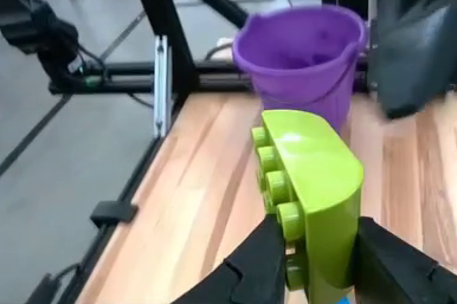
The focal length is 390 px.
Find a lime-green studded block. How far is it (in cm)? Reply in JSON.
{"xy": [310, 174], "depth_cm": 9.6}
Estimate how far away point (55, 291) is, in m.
0.404
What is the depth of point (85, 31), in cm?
293.7
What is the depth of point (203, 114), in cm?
61.7
